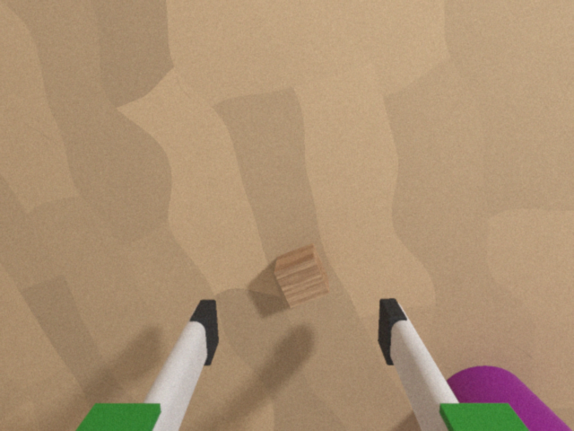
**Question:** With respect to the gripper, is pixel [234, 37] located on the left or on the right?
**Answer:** left

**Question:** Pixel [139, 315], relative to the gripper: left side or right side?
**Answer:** left

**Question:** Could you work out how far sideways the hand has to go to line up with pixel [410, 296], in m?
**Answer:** right: 0.069 meters

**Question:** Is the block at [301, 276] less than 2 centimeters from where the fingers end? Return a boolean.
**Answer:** false

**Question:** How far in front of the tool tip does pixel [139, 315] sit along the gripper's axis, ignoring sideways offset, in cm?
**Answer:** 5.7 centimeters

